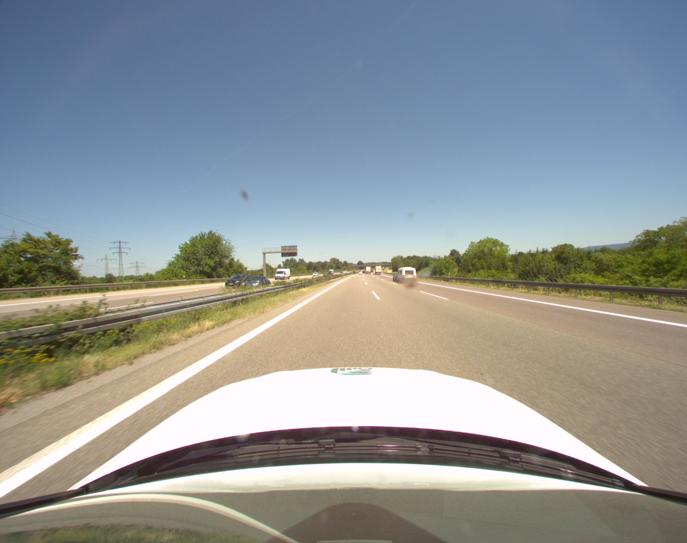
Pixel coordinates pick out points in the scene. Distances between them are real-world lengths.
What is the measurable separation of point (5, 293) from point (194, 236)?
2902 cm

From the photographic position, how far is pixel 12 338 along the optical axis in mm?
3853

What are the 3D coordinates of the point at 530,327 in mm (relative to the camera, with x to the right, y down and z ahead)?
(4847, 1520, 6832)

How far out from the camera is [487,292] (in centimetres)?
1841

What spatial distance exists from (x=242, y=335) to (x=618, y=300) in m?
17.1

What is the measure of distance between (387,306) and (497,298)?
23.2 feet

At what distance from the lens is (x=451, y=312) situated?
30.8ft

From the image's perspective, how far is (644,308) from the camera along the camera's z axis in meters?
10.0

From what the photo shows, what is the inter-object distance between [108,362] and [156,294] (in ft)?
65.6

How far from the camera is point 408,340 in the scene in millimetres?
5709

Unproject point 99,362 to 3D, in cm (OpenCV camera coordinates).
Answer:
(-425, 156, 439)

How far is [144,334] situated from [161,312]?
109 centimetres

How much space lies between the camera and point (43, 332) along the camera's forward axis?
4229 mm

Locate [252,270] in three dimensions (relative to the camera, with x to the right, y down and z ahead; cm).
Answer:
(-2565, 11, 6923)

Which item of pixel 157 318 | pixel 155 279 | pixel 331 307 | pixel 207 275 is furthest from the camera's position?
pixel 207 275

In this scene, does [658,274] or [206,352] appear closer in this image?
[206,352]

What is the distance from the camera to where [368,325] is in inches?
287

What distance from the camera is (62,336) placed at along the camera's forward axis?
4.49 m

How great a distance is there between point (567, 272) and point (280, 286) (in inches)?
869

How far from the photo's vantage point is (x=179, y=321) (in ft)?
25.3

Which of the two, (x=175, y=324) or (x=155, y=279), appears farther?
(x=155, y=279)

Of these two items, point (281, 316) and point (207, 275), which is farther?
point (207, 275)

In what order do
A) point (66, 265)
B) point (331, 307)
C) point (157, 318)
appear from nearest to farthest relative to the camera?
point (157, 318), point (331, 307), point (66, 265)
